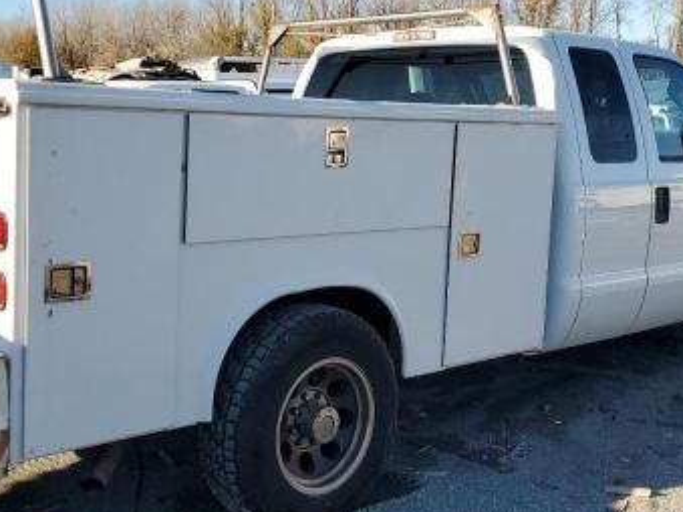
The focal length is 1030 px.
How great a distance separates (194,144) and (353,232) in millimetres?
858

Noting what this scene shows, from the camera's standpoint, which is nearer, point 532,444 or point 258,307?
point 258,307

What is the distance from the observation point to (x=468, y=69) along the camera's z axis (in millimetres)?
5464

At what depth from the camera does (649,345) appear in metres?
7.47

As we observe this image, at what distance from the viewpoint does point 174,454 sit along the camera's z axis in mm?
4841

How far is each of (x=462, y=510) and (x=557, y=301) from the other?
124cm

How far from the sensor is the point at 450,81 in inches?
218

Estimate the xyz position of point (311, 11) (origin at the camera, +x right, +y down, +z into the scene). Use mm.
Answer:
(-1177, -9521, 39536)

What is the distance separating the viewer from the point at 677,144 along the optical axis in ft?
19.7

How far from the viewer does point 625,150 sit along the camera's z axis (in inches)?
216

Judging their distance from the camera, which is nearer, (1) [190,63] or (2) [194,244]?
(2) [194,244]

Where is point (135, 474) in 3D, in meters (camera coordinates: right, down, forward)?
(-0.92, 0.98, 4.60)

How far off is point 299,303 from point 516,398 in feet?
7.98

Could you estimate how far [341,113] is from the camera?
151 inches

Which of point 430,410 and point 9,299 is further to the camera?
point 430,410

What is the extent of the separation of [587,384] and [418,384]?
1052 mm

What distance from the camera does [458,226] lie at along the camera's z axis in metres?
4.41

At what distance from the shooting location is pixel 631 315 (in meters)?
5.69

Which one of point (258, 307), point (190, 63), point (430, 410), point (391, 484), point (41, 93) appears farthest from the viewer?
point (190, 63)

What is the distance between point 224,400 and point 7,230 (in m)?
1.05

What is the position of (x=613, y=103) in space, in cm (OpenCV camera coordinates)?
(144, -81, 549)

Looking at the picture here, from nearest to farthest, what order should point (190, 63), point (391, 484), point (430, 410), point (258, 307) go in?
point (258, 307) < point (391, 484) < point (430, 410) < point (190, 63)

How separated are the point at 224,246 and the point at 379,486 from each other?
5.15 feet
